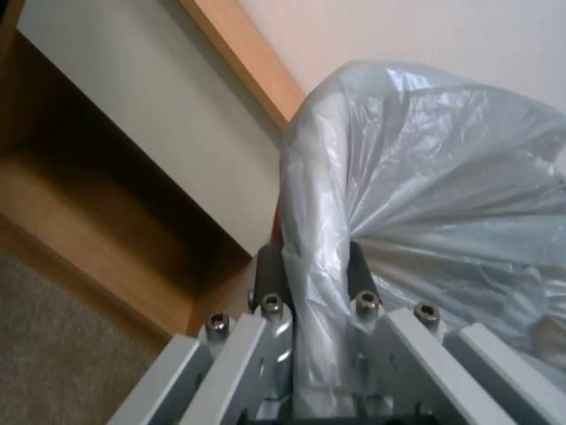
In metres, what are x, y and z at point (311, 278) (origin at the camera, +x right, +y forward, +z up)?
(0.010, 0.103, -0.017)

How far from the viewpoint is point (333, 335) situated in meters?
0.097

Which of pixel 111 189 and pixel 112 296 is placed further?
pixel 111 189

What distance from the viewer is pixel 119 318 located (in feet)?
1.790

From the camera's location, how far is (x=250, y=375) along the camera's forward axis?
79 millimetres

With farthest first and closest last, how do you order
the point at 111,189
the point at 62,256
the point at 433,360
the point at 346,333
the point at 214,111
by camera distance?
the point at 111,189, the point at 62,256, the point at 214,111, the point at 346,333, the point at 433,360

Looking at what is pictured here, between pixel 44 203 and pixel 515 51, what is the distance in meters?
0.873

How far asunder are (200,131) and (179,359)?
0.341 m

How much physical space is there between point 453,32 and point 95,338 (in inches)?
30.62

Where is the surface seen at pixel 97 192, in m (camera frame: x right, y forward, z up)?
(-0.381, 0.581, 0.037)

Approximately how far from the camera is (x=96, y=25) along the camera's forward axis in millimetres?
334

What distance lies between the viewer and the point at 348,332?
0.321ft

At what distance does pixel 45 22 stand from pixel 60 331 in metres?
0.361

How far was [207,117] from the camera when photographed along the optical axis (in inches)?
15.09

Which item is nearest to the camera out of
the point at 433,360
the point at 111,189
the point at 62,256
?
the point at 433,360

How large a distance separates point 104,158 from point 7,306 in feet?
0.925

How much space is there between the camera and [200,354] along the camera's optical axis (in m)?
0.088

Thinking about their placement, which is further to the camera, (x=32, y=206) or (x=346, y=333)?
(x=32, y=206)

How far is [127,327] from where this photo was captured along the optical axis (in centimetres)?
55.4

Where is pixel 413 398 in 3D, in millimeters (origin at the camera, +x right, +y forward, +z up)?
(35, 77, -37)

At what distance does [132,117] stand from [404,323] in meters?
0.397

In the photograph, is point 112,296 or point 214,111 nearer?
point 214,111

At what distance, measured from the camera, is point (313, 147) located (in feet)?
0.396
